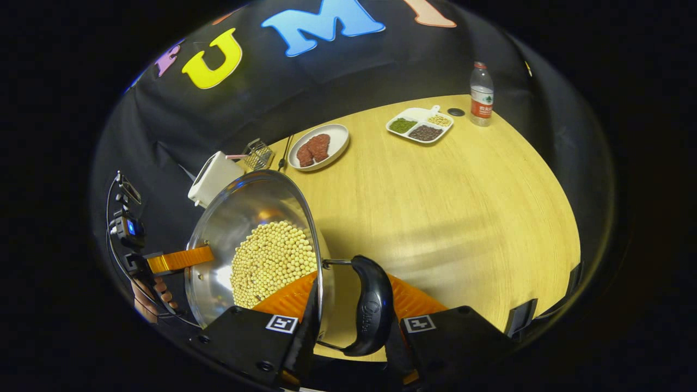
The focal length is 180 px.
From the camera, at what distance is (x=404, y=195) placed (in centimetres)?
32.7

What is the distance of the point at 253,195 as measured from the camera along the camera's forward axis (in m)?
0.21

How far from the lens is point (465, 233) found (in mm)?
233

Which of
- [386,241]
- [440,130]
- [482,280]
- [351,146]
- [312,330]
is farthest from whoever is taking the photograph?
[351,146]

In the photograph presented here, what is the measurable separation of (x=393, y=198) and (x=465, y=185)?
149 mm

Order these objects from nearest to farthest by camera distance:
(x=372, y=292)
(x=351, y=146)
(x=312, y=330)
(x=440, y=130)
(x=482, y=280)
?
(x=312, y=330)
(x=372, y=292)
(x=482, y=280)
(x=440, y=130)
(x=351, y=146)

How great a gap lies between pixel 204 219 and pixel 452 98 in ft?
2.74

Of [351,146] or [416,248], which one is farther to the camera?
[351,146]

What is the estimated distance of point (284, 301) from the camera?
0.09m

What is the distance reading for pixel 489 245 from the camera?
202 mm

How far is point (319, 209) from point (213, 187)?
454mm

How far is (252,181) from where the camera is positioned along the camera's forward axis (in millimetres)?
196

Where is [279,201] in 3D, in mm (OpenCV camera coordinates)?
(-86, 2, 202)

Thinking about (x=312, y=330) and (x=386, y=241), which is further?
(x=386, y=241)

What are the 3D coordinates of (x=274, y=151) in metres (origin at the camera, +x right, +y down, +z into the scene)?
(-0.315, -0.234, 0.658)

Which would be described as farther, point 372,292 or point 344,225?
point 344,225

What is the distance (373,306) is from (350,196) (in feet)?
1.02

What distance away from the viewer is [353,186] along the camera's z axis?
39.5 cm

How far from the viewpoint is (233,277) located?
0.20 m

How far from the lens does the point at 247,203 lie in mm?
219

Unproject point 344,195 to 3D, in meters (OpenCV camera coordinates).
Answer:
(-0.011, -0.013, 0.390)

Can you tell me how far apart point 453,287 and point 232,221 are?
1.162 ft

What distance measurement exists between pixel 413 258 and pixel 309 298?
20.7 cm
